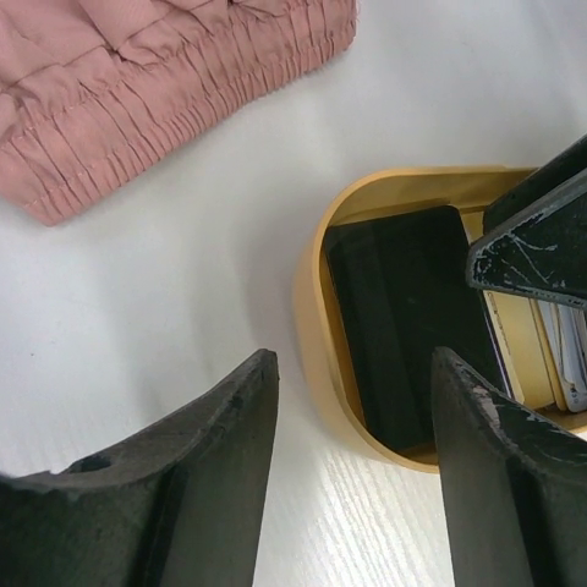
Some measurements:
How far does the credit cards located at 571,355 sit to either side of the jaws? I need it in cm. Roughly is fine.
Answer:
Roughly 9 cm to the right for the credit cards located at 571,355.
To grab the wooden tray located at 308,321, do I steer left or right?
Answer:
Going by the photo, left.
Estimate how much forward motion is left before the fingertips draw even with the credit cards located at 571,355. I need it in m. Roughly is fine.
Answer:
That'd be 0.04 m.
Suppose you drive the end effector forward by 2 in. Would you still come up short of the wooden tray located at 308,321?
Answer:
no
